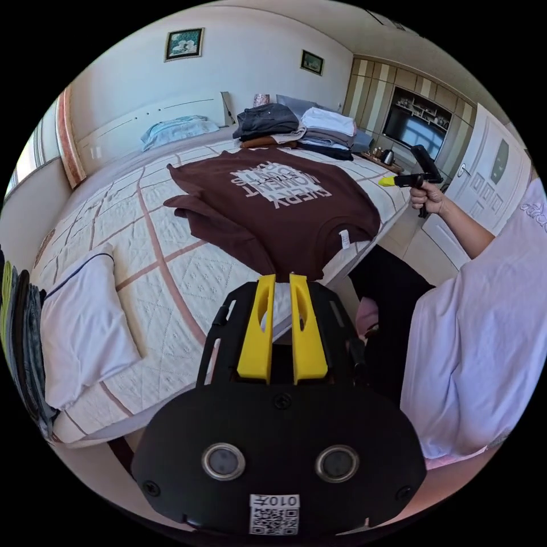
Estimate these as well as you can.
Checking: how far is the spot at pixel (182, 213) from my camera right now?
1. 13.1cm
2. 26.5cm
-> 2.
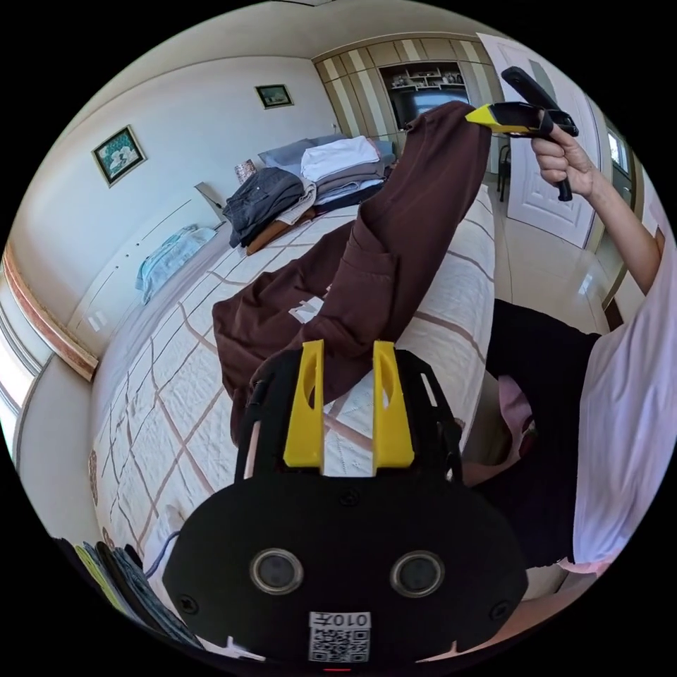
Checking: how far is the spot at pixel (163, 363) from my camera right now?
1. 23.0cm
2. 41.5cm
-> 2.
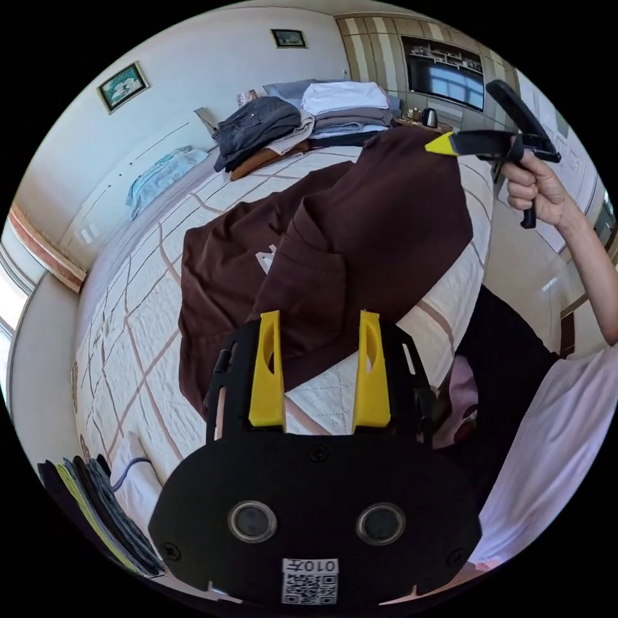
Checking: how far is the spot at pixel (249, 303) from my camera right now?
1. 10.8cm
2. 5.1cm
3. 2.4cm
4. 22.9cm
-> 4.
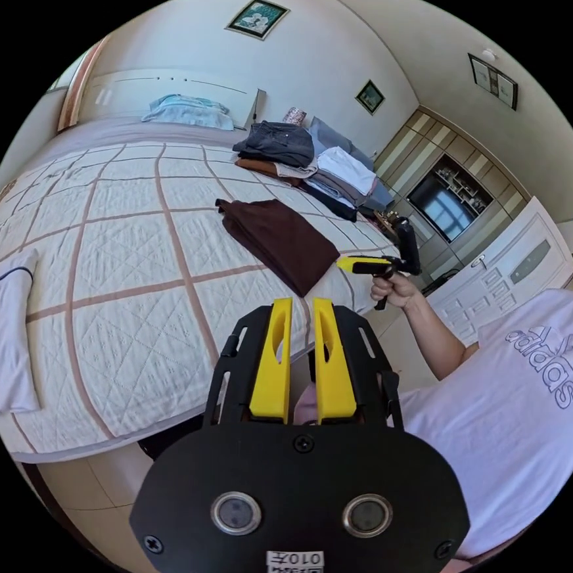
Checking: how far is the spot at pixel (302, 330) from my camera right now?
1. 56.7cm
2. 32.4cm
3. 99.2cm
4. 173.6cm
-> 2.
